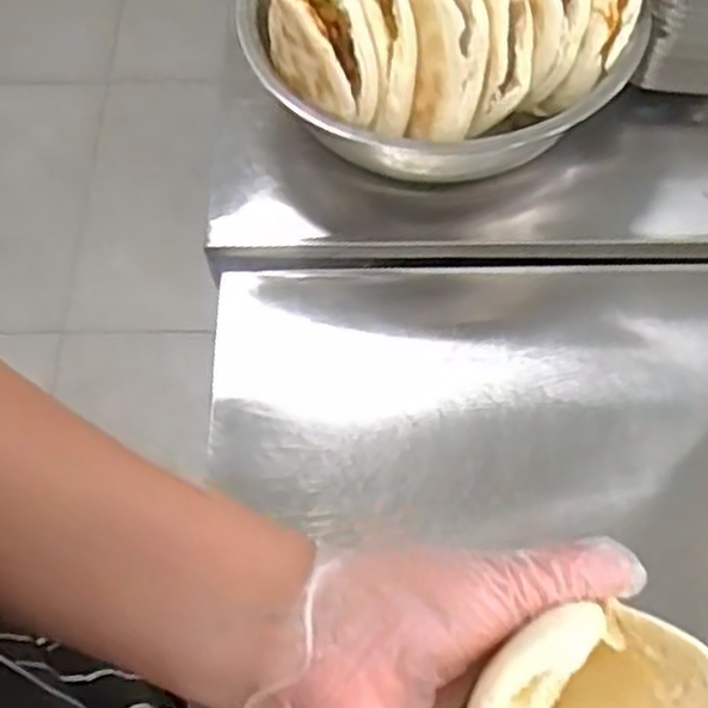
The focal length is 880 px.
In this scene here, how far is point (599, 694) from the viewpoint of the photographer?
1.105 feet

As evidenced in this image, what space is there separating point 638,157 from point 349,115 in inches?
11.00

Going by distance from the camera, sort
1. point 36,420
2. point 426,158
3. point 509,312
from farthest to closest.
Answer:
point 509,312, point 426,158, point 36,420

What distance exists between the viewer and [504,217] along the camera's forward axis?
0.698 m

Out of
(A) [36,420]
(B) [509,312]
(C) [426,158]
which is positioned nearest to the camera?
(A) [36,420]

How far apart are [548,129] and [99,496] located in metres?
0.401

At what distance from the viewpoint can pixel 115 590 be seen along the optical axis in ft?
0.910

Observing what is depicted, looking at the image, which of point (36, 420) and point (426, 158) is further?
point (426, 158)

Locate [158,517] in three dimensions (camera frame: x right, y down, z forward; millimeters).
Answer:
(-65, 54, 286)

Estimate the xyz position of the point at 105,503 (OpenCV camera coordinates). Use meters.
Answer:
(-0.083, 0.050, 0.290)

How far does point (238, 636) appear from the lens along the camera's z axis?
269 millimetres

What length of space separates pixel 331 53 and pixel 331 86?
0.021 meters

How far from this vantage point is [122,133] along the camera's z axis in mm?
1843

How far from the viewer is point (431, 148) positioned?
0.582 metres

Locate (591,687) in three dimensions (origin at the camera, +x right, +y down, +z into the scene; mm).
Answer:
(93, 132, 340)

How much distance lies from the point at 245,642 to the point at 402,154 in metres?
0.405

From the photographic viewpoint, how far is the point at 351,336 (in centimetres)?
108.5

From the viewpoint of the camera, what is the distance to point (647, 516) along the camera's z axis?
617mm

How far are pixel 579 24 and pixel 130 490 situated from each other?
459 millimetres

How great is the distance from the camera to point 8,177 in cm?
189.1

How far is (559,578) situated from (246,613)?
110 millimetres
